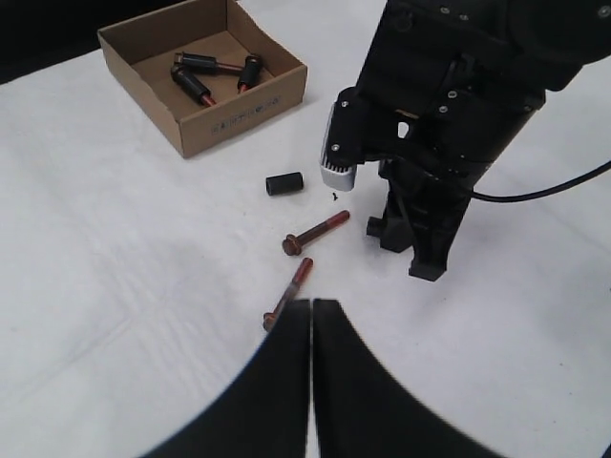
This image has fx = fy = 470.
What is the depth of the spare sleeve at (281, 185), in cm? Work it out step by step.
Real size ≈ 3.4 cm
Opposite edges: (267, 188), (302, 181)
Size in pixels = √((302 − 267)² + (188 − 181)²) = 36 px
Distance from the camera = focal length × real size ÷ size in pixels = 470 × 3.4 ÷ 36 = 44.4 cm
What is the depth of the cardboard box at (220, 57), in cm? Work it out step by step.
Real size ≈ 15.5 cm
Opposite edges: (134, 98), (269, 35)
Size in pixels = √((269 − 134)² + (98 − 35)²) = 149 px
Distance from the camera = focal length × real size ÷ size in pixels = 470 × 15.5 ÷ 149 = 48.9 cm
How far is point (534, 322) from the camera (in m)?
0.408
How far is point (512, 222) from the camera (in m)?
0.463
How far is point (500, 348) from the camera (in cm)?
39.2
